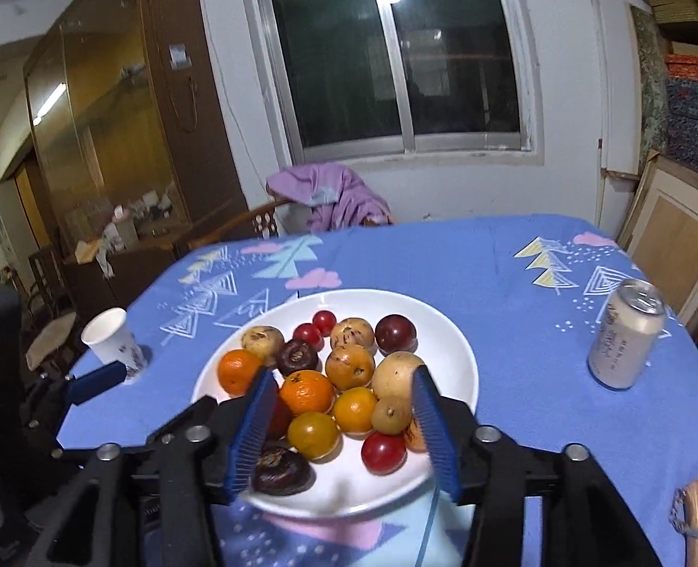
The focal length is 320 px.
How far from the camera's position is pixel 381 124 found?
4.332ft

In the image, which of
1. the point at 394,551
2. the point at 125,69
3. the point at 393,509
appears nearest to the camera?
the point at 394,551

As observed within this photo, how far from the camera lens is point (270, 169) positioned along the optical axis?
1395mm

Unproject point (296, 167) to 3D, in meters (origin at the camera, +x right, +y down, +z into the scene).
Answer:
(-0.195, -0.438, 1.136)

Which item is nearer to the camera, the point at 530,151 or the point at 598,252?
the point at 598,252

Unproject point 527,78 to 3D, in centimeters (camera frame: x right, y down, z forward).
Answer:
(75.2, -86.9, 98.5)

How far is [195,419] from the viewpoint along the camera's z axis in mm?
132

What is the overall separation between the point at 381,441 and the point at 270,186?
1.107 m

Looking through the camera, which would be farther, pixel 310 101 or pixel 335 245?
pixel 310 101

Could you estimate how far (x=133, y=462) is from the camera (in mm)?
62

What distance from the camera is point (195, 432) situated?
72 millimetres

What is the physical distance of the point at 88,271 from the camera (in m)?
1.203

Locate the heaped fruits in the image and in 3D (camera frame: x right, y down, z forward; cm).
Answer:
(355, 410), at (0.5, 9.4, 22.5)

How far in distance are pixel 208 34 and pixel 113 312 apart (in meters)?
1.431

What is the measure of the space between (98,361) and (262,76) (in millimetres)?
1316

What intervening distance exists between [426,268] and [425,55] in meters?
1.170

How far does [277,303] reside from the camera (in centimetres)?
44.0

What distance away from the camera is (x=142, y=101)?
2.981 ft
